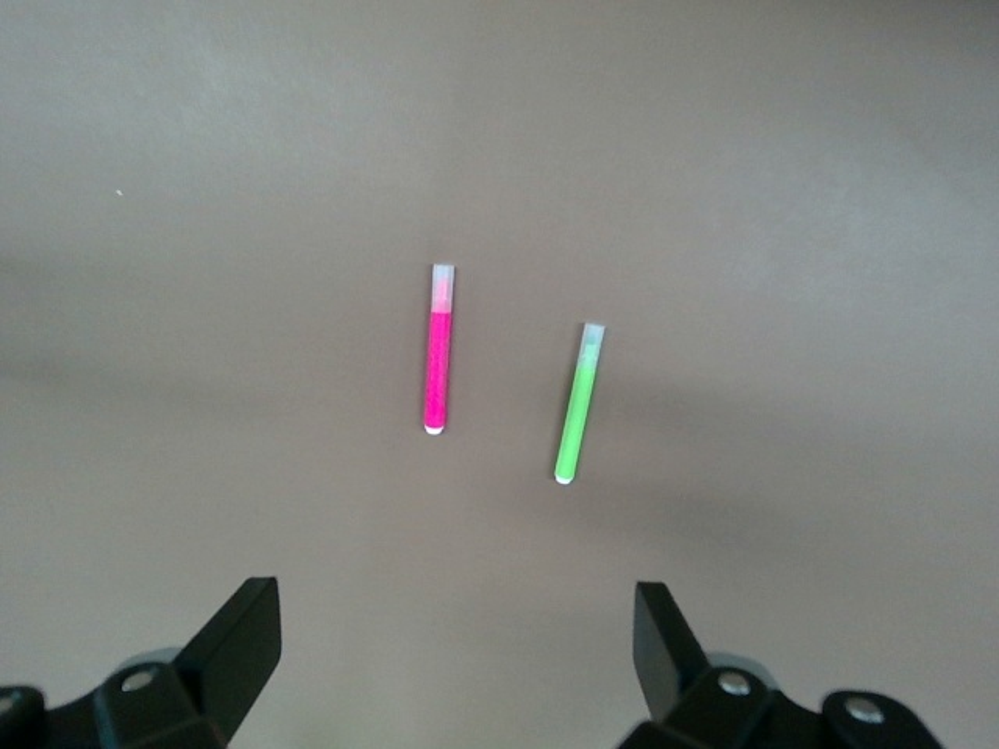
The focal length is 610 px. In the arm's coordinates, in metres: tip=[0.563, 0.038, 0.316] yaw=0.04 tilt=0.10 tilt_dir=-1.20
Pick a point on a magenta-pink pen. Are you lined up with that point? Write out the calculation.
Magenta-pink pen: pixel (439, 348)
Going straight down, the gripper lands at: (471, 367)
Gap right in the picture ≈ -0.024 m
Gap up in the picture ≈ 0.017 m
Picture right, in the arm's axes = (cos(yaw), sin(yaw)) = (cos(0.04), sin(0.04)) = (0.999, 0.040)
Picture up, in the arm's axes = (-sin(yaw), cos(yaw)) = (-0.040, 0.999)
Move = gap right × picture right + gap up × picture up = -0.024 × (0.999, 0.040) + 0.017 × (-0.040, 0.999) = (-0.025, 0.016) m
New position = tip + move = (0.563, 0.038) + (-0.025, 0.016) = (0.538, 0.054) m
Length of the move = √((-0.025)² + 0.016²) = 0.030 m
Lined up (within 0.02 m)? 0.030 ≥ 0.02, so no
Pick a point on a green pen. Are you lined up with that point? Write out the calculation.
Green pen: pixel (579, 404)
Going straight down, the gripper lands at: (471, 367)
Gap right in the picture ≈ 0.084 m
Gap up in the picture ≈ -0.029 m
Picture right, in the arm's axes = (cos(yaw), sin(yaw)) = (cos(0.04), sin(0.04)) = (0.999, 0.040)
Picture up, in the arm's axes = (-sin(yaw), cos(yaw)) = (-0.040, 0.999)
Move = gap right × picture right + gap up × picture up = 0.084 × (0.999, 0.040) + (-0.029) × (-0.040, 0.999) = (0.085, -0.026) m
New position = tip + move = (0.563, 0.038) + (0.085, -0.026) = (0.648, 0.012) m
Length of the move = √(0.085² + (-0.026)²) = 0.089 m
Lined up (within 0.02 m)? 0.089 ≥ 0.02, so no
